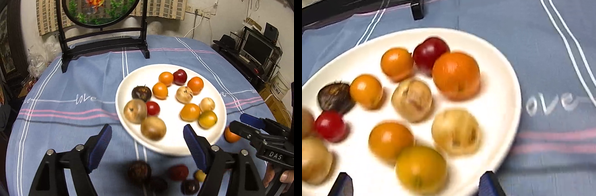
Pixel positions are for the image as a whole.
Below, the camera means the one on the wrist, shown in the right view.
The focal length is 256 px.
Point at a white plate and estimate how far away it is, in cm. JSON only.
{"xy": [508, 86], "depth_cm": 21.5}
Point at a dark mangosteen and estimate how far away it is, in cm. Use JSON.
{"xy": [337, 99], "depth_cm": 27.4}
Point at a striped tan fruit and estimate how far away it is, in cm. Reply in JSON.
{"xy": [413, 99], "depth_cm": 22.8}
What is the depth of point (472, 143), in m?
0.190
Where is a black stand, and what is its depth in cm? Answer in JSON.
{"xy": [338, 3], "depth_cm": 48.4}
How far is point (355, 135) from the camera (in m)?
0.259
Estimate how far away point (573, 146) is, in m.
0.178
